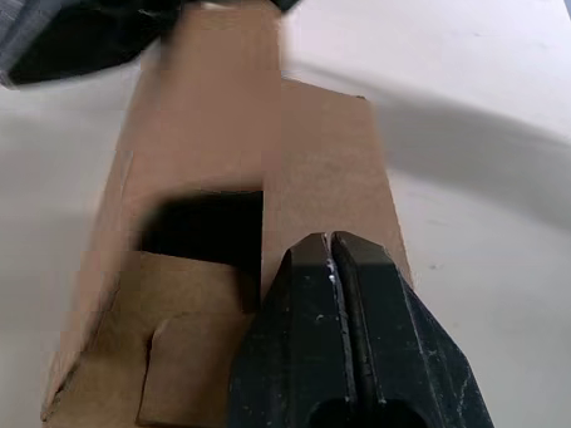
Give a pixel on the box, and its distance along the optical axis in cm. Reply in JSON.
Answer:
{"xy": [192, 337], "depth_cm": 8.9}

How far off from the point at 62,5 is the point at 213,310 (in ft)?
0.201

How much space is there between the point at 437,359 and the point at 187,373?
0.139 ft

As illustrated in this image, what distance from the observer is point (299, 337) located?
63 mm

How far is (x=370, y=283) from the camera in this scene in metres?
0.071

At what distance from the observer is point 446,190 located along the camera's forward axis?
9.57 inches

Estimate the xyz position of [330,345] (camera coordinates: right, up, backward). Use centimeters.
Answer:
(0.6, -1.6, -6.2)

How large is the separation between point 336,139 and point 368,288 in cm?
6.7

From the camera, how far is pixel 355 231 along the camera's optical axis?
0.361ft

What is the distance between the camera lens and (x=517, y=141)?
0.293 m

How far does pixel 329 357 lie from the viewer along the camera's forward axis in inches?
2.39

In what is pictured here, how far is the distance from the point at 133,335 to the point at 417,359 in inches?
2.00

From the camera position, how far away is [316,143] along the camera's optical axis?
125 mm

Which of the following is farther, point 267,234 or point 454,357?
point 267,234

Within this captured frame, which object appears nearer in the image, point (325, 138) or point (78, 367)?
point (78, 367)

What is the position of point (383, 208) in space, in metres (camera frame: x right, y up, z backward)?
(0.023, 0.001, -0.119)

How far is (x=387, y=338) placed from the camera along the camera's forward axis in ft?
0.207
